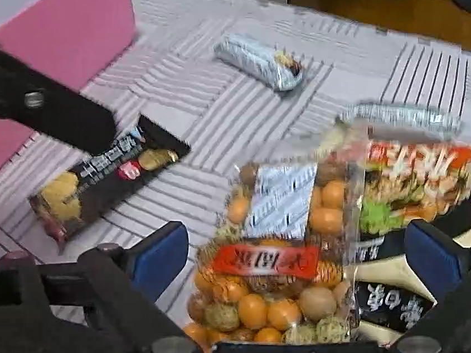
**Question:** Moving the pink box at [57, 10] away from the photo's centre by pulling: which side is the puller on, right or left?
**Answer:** left

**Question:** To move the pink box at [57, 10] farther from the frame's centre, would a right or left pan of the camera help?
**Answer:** right

